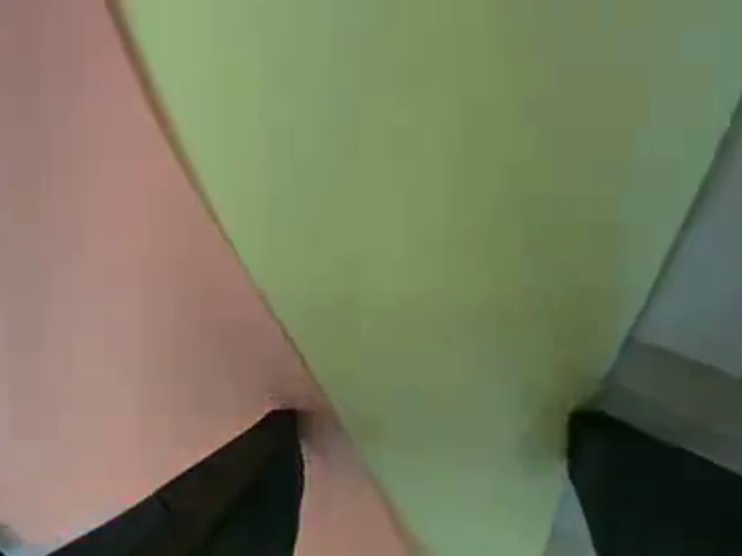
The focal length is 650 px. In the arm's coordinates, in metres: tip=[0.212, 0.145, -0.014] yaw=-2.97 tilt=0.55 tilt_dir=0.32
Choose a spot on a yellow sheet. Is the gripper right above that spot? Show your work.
Yellow sheet: pixel (452, 205)
Where the gripper would land: (452, 439)
Offset right in the picture ≈ 0.003 m
Offset up in the picture ≈ 0.042 m
Picture right, in the arm's axes = (cos(yaw), sin(yaw)) = (cos(-2.97), sin(-2.97)) = (-0.985, -0.171)
Picture up, in the arm's axes = (-sin(yaw), cos(yaw)) = (0.171, -0.985)
Move = offset right · picture right + offset up · picture up = 0.003 · (-0.985, -0.171) + 0.042 · (0.171, -0.985) = (0.004, -0.042) m
New position = tip + move = (0.212, 0.145) + (0.004, -0.042) = (0.216, 0.103) m
Distance to move = √(0.004² + (-0.042)²) = 0.042 m
Lined up (within 0.02 m)? 0.042 ≥ 0.02, so no
